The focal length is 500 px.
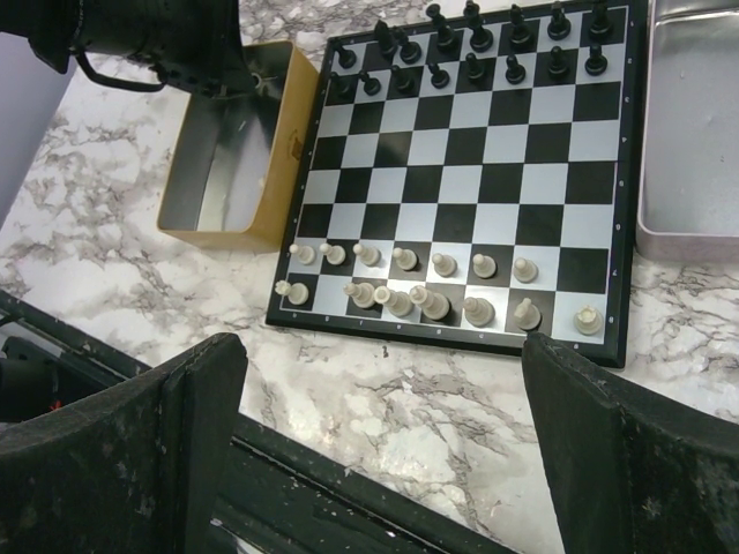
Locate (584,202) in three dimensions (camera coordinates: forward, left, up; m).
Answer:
(0.338, -0.149, 0.052)

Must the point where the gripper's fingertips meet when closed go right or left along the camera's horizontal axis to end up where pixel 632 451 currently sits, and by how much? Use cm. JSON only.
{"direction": "right", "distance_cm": 3.8}

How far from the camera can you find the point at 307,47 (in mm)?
519

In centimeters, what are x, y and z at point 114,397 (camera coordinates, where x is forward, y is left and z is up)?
(9.7, 4.8, -2.3)

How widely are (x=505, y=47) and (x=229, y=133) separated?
0.949 ft

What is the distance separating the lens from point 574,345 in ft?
1.042

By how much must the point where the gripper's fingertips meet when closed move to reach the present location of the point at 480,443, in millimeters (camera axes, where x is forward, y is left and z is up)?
(194, -74, -96)

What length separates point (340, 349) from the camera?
411 mm

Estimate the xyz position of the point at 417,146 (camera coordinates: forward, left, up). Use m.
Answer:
(0.409, -0.040, 0.107)

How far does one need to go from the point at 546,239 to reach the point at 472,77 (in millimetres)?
149

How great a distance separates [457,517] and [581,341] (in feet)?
0.481

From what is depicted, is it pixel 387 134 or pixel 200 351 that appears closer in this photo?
pixel 200 351

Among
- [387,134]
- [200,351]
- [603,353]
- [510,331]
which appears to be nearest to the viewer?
[200,351]

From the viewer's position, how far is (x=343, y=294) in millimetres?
404

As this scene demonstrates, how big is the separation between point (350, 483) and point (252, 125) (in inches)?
14.04

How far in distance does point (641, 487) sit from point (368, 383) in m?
0.325

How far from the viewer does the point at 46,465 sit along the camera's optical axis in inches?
2.72

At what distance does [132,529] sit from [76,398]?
0.510m

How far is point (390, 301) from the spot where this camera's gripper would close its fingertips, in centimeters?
20.1

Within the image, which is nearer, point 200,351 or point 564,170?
point 200,351

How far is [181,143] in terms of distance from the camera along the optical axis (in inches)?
19.48

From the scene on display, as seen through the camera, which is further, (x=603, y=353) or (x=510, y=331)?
(x=510, y=331)

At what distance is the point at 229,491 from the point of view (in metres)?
0.423

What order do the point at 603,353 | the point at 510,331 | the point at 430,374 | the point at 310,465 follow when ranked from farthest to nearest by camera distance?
1. the point at 310,465
2. the point at 430,374
3. the point at 510,331
4. the point at 603,353

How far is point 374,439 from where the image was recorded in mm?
378

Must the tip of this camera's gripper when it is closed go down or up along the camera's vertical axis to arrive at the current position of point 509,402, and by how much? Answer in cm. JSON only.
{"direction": "down", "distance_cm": 6.7}

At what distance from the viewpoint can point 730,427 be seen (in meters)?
0.073
